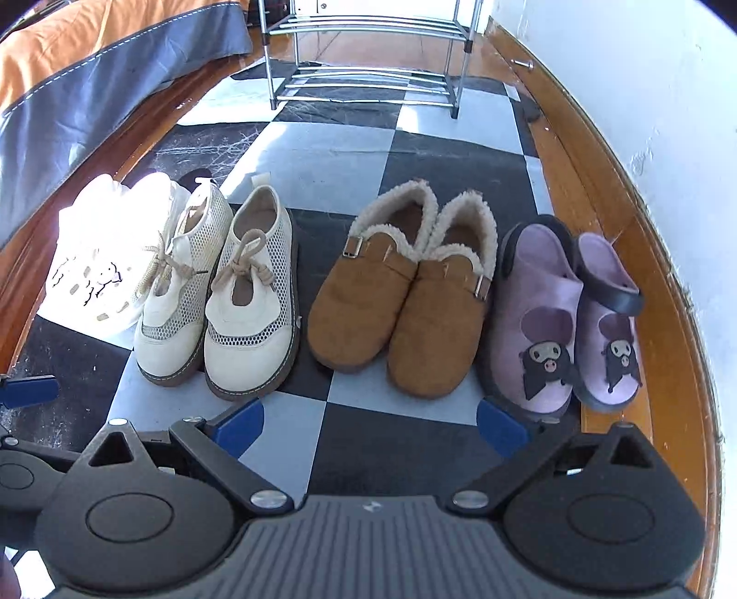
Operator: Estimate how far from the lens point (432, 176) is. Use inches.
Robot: approx. 21.5in
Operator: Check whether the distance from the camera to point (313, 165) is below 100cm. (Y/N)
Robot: Y
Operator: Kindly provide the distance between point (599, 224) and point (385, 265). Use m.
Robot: approx. 0.449m
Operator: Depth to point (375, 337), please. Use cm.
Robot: approx. 35.6cm
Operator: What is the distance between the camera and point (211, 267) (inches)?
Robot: approx. 15.0in
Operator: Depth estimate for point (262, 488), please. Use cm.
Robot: approx. 6.1cm
